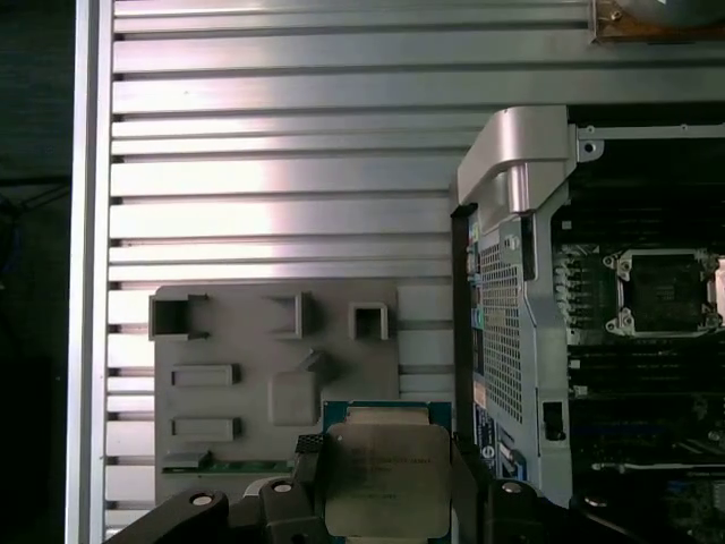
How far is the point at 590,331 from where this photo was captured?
14.98 inches

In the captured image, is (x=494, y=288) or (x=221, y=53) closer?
(x=494, y=288)

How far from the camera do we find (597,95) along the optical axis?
41.5cm

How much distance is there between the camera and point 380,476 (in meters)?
0.151

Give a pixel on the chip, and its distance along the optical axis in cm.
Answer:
(385, 477), 15.1 cm

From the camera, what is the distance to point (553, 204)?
0.829 ft

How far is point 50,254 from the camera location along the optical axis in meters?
1.278

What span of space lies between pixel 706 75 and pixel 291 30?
0.390 m

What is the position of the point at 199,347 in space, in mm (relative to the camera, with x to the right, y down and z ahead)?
(-144, 63, 403)

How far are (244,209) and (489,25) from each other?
0.289 m

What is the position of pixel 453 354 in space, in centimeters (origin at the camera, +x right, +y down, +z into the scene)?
(8.4, 6.9, 40.3)

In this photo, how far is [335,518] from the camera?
15.0cm

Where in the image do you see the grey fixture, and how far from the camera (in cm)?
(273, 387), 26.1 cm

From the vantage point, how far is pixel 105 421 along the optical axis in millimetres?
410

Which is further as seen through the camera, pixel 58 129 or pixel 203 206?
pixel 58 129

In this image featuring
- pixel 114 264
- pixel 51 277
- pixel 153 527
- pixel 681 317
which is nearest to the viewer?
pixel 153 527

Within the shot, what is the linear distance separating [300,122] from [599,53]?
0.288m

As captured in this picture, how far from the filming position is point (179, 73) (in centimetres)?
42.8

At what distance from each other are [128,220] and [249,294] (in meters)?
0.137
